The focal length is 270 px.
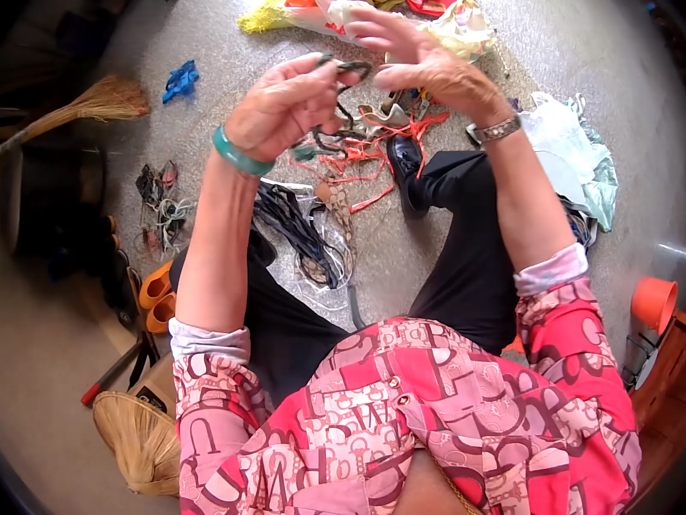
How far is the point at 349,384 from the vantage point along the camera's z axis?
0.24 meters

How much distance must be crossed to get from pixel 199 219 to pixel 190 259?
39 mm

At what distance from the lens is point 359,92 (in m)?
0.61

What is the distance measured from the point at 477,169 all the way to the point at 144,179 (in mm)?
917

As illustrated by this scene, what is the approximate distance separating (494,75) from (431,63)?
693 millimetres

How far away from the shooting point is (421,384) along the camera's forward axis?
211 millimetres

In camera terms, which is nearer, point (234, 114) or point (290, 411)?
point (234, 114)

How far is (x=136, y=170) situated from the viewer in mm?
657

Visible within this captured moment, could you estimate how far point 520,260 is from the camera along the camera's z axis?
0.23m

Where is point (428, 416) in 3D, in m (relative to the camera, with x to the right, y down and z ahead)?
(0.067, 0.125, 0.172)

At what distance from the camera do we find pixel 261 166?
0.710 feet

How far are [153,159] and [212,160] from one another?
2.329ft

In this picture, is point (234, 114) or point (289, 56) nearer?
point (234, 114)

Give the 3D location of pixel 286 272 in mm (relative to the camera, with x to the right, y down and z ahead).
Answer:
(-159, 42, 739)

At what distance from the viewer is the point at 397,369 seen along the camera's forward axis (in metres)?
0.23

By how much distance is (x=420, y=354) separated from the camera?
224 millimetres

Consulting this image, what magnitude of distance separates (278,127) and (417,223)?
0.57 m

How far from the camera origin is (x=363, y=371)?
23.8 centimetres

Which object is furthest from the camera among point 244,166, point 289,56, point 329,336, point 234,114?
point 289,56

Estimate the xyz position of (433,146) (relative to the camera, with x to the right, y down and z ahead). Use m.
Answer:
(0.248, -0.305, 0.652)

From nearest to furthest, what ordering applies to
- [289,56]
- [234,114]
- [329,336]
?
[234,114], [329,336], [289,56]

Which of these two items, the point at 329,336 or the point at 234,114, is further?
the point at 329,336

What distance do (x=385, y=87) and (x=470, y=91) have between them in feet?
0.25
